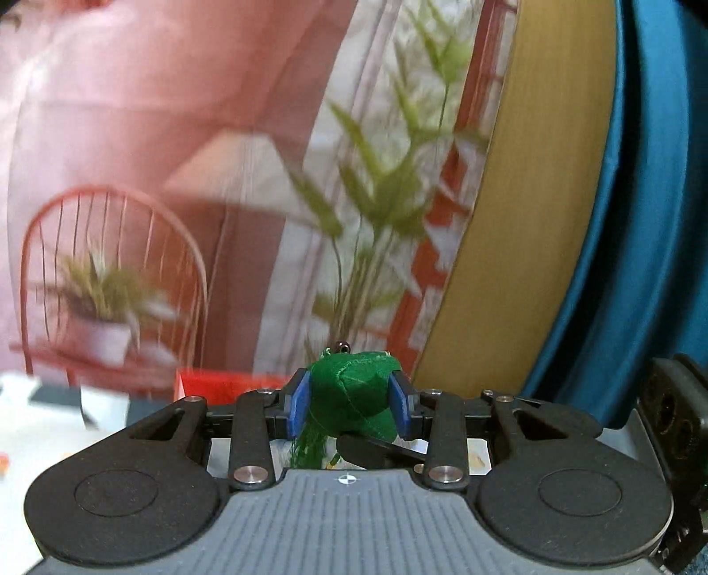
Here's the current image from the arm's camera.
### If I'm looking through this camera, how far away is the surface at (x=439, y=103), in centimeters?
56.0 centimeters.

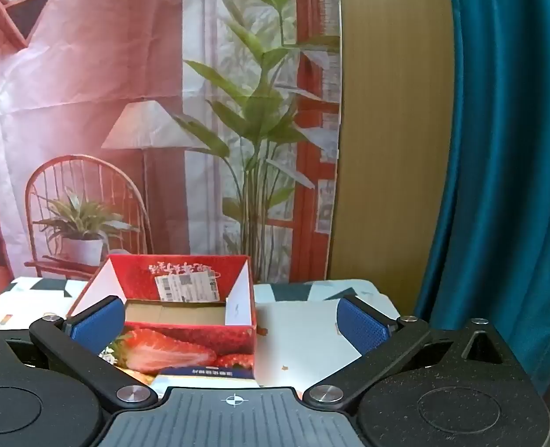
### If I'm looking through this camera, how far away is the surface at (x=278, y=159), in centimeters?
83.6 centimeters.

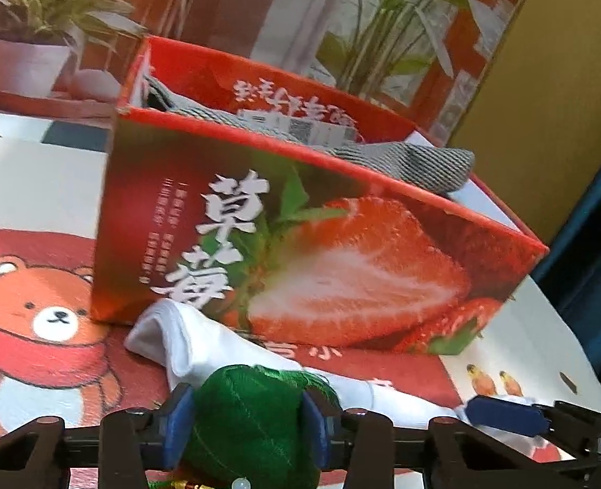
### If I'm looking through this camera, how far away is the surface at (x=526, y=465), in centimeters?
6.7 centimeters.

